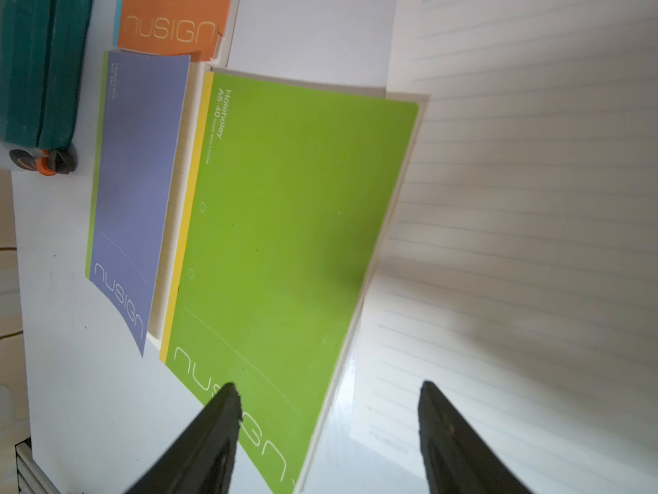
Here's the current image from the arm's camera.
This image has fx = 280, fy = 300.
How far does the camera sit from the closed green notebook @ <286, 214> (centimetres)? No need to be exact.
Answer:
16 centimetres
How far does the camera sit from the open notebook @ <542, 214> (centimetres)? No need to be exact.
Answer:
11 centimetres
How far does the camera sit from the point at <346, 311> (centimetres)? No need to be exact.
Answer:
14 centimetres
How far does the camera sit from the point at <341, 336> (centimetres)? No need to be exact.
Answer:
15 centimetres
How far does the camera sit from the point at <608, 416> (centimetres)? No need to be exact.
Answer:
10 centimetres
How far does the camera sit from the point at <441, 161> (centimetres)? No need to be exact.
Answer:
12 centimetres
